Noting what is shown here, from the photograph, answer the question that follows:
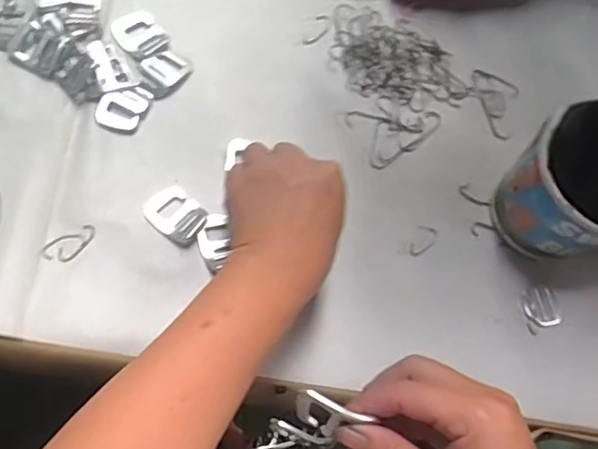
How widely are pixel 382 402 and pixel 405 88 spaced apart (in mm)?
299

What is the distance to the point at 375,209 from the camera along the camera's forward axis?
47.2cm

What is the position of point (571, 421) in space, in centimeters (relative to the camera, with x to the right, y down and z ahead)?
(18.7, 14.1, 44.0)

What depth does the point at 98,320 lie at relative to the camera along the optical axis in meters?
0.39

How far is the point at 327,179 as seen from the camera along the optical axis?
37.2 centimetres

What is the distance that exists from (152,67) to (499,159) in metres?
0.29

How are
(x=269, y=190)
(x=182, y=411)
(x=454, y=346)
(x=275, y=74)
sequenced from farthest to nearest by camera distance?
(x=275, y=74) > (x=454, y=346) > (x=269, y=190) > (x=182, y=411)

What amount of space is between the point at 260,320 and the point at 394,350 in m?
0.14

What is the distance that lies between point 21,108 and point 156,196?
0.13m

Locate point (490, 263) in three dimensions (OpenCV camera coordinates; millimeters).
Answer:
(141, 32, 475)

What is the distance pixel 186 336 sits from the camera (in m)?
0.31

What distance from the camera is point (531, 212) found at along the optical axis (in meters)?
0.45

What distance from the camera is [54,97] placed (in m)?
0.45

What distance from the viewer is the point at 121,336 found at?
1.281 ft

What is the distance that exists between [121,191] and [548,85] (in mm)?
360

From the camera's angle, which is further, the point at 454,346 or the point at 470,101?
the point at 470,101

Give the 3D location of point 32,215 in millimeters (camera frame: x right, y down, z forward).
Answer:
(-202, -8, 408)

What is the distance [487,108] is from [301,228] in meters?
0.24

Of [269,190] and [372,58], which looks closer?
[269,190]

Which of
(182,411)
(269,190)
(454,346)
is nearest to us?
(182,411)

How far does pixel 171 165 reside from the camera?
0.45 metres

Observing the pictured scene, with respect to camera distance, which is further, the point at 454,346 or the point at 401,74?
the point at 401,74

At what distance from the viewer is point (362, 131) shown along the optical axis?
495 mm
